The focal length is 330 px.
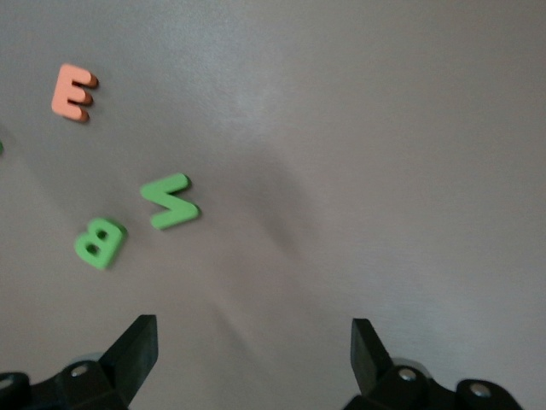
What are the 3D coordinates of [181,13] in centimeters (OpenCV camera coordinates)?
(-6.1, -12.6, 21.2)

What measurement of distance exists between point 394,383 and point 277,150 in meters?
0.154

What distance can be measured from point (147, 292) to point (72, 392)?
13.7 centimetres

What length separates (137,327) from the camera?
136 mm

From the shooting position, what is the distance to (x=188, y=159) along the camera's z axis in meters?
0.221

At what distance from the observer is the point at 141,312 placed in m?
0.231

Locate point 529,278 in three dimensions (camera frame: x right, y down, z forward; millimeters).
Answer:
(174, 48, 225)

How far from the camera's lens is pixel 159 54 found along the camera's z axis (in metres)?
0.214

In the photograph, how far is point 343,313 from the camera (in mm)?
229

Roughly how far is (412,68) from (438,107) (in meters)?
0.030

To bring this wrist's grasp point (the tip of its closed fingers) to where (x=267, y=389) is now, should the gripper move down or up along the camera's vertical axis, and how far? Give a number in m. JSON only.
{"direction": "down", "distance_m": 0.067}

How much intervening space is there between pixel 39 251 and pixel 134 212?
0.241 ft

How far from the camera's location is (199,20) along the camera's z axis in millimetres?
212

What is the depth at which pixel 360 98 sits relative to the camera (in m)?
0.215

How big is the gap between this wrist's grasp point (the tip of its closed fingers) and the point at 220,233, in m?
0.080

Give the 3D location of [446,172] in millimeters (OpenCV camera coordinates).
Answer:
(114, -24, 219)

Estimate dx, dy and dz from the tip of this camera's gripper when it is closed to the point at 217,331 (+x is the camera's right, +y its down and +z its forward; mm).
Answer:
(-31, 24, 67)

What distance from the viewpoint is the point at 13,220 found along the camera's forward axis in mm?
226

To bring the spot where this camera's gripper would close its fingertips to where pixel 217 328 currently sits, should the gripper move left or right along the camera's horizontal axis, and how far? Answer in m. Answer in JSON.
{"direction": "left", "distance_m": 0.031}

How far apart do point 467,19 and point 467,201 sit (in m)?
0.116

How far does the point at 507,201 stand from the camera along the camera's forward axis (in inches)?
8.66

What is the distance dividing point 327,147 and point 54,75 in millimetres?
187
